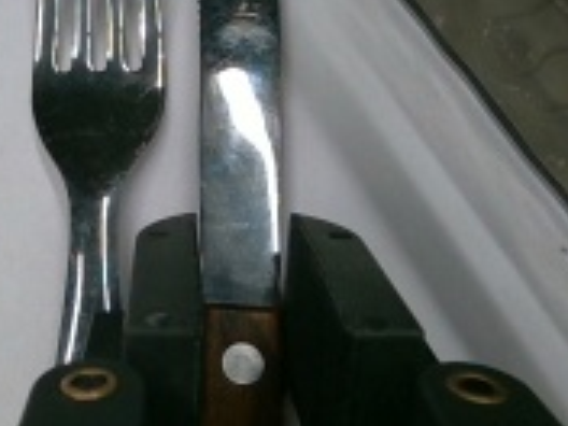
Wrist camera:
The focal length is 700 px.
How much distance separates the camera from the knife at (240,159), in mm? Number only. 99
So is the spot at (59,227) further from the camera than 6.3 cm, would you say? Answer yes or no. yes
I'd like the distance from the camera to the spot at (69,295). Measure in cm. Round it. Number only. 11
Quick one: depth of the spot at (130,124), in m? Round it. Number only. 0.12
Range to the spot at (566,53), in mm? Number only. 112
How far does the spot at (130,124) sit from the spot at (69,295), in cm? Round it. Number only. 3
